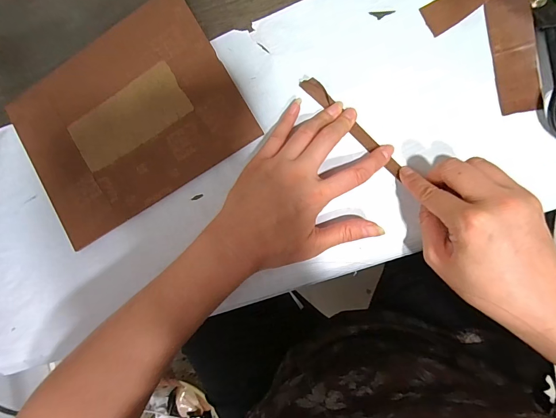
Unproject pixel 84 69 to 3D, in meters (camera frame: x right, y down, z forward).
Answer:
(-0.213, -0.153, 0.354)

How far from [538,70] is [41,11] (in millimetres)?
501

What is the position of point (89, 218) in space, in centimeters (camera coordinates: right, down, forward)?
(-20.1, 1.0, 34.6)

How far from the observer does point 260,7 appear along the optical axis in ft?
1.11

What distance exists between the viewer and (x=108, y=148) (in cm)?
34.3

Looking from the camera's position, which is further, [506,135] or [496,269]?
[506,135]

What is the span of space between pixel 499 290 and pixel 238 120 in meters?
0.25

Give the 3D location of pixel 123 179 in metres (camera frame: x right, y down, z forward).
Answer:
(-0.162, -0.031, 0.343)

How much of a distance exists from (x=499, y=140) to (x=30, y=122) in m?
0.46

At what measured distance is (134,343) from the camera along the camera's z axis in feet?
0.84

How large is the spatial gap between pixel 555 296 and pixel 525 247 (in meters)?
0.04

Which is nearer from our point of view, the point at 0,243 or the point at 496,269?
the point at 496,269

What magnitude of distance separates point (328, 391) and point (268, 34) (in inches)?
13.72

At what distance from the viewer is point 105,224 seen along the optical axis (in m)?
0.35

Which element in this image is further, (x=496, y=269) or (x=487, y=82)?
(x=487, y=82)

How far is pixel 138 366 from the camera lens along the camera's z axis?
253 millimetres

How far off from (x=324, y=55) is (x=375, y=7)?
6.1cm

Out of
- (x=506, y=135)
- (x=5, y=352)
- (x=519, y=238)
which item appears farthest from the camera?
(x=5, y=352)

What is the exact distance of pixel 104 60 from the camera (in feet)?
1.16

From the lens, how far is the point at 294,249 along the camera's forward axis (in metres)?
0.29

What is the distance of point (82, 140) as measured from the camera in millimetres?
345

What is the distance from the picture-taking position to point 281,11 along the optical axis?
33.5 cm

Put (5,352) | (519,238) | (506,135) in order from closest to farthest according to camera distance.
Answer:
(519,238) → (506,135) → (5,352)
